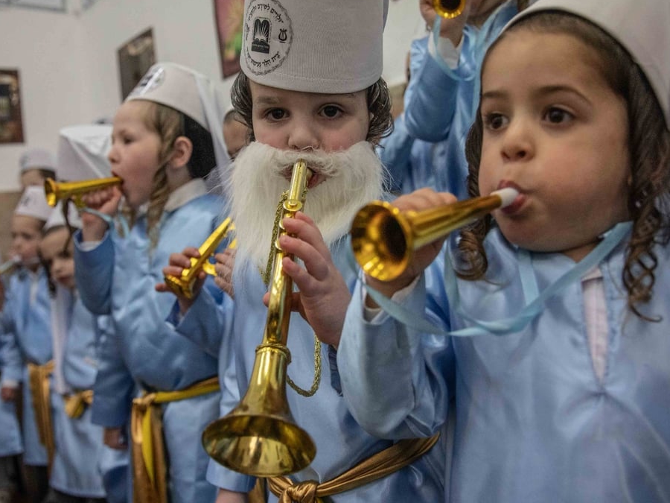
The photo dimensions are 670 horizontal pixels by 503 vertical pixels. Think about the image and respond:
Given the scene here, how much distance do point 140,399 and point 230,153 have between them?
2.42 ft

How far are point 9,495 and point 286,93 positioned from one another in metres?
3.96

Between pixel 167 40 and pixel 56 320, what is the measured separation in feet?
4.72

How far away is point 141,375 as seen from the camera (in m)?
2.09

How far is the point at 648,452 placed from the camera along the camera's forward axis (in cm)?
91

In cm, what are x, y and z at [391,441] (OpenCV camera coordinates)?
(10, 32, 125)

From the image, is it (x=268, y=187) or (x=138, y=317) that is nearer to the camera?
(x=268, y=187)

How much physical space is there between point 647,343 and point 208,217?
1337 millimetres

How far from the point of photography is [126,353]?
2.11 meters

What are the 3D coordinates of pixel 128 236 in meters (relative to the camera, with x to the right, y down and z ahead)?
(-0.61, -0.04, 2.21)

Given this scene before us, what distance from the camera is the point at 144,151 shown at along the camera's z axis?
6.92 ft

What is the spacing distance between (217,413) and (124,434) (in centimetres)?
56

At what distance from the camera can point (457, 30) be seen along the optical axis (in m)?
1.68

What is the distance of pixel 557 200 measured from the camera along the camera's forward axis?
0.93 m

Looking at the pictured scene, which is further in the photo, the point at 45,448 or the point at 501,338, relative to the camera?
the point at 45,448

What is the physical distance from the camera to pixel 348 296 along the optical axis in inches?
43.0

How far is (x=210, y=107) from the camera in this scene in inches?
85.6

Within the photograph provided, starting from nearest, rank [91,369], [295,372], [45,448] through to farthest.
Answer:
[295,372]
[91,369]
[45,448]

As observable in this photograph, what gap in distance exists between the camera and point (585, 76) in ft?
3.05

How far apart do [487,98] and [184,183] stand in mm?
1281

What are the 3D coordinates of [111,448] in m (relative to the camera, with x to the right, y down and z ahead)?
(-0.73, 0.64, 2.43)

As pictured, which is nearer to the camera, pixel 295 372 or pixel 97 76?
pixel 295 372

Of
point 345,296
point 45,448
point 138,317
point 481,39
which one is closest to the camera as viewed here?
point 345,296
